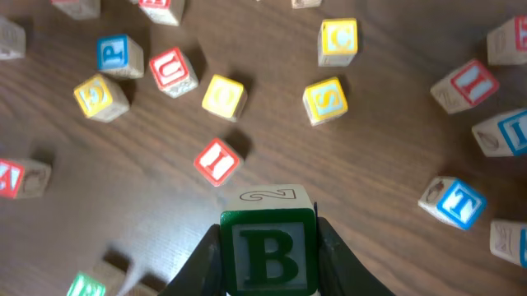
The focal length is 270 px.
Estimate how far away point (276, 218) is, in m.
0.08
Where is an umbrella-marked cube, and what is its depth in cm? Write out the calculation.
Pixel: (119, 53)
Edge pixels: (120, 34), (120, 77)
Span in the image = 77 - 34 = 43 px
Physical span ≈ 4.0 cm
Depth = focal length · physical span / span in the image = 270 · 4.0 / 43 = 25.1 cm
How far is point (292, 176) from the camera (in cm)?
25.7
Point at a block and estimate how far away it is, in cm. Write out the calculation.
Pixel: (268, 223)
Edge pixels: (221, 240), (315, 240)
Span in the image = 315 - 221 = 94 px
Physical span ≈ 2.8 cm
Depth = focal length · physical span / span in the image = 270 · 2.8 / 94 = 8.0 cm
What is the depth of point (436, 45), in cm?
25.4
